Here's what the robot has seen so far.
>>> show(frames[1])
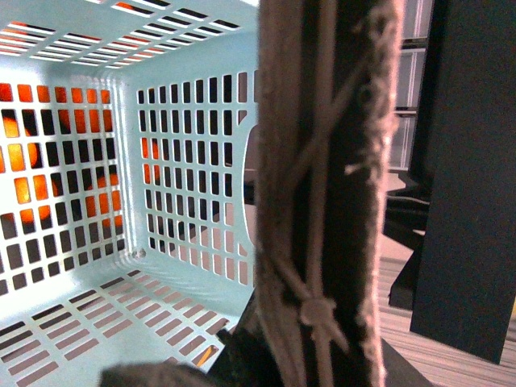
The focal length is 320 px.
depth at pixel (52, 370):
235 millimeters.
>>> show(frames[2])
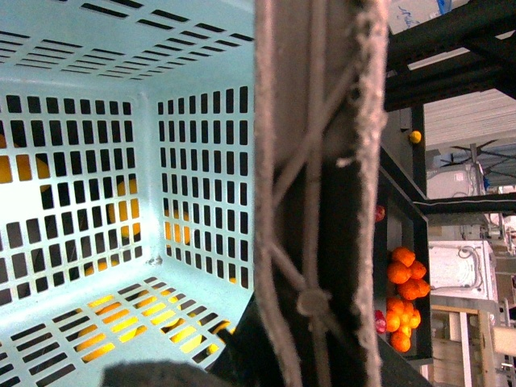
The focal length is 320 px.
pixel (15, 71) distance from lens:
232 millimeters.
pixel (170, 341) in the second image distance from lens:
264 millimeters.
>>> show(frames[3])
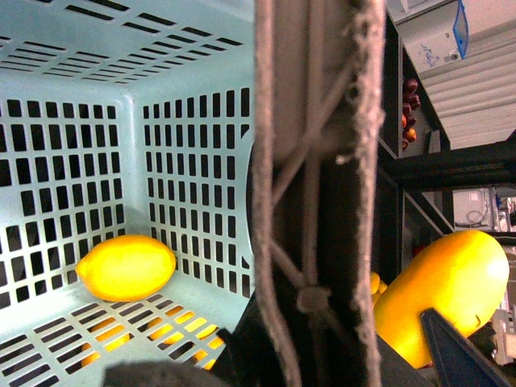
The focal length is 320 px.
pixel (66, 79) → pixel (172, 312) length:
226 millimeters.
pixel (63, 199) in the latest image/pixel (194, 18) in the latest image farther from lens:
Pixel (63, 199) in the latest image.
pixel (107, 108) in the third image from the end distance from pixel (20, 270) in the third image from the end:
169 millimeters.
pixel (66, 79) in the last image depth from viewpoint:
270 millimeters.
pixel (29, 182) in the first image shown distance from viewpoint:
273 millimeters.
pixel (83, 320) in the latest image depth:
289 millimeters.
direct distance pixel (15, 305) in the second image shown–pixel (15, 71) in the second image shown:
193 millimeters.
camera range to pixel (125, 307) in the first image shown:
305 millimeters.
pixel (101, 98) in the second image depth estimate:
292 millimeters.
